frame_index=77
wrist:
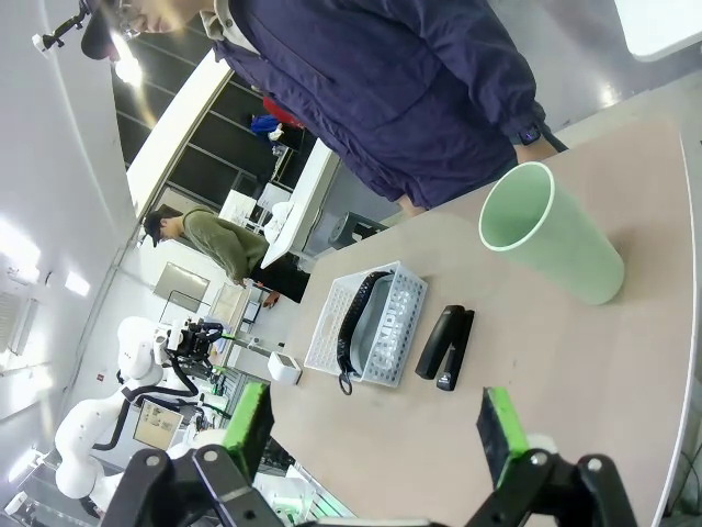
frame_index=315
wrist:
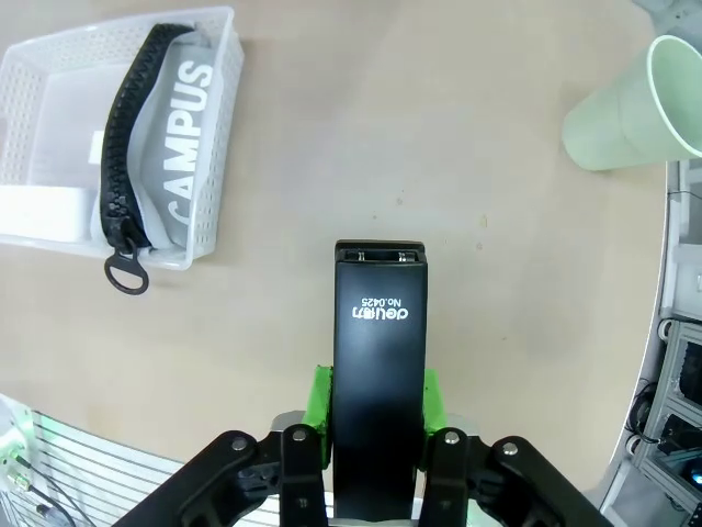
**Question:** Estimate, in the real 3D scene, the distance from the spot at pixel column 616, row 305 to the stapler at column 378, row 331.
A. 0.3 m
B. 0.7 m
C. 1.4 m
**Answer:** A.

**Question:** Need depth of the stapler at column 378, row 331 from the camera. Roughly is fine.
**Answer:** 0.1 m

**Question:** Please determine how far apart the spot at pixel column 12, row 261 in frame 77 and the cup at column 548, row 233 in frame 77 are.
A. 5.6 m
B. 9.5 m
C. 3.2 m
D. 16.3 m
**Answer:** C.

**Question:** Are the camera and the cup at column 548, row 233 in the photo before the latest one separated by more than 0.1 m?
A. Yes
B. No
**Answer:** A.

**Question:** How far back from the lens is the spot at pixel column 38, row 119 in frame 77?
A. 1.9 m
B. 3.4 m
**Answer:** A.

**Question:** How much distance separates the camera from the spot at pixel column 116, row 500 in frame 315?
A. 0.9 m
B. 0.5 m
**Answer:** B.

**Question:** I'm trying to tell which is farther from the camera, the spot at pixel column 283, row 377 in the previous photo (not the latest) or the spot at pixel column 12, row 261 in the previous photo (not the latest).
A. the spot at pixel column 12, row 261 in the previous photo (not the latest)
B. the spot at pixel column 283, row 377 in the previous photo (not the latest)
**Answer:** A.

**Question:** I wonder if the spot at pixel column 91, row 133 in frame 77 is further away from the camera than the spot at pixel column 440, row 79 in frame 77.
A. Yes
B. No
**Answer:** A.

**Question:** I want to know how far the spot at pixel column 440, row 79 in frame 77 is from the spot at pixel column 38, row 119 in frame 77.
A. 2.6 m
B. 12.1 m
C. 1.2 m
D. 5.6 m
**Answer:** A.

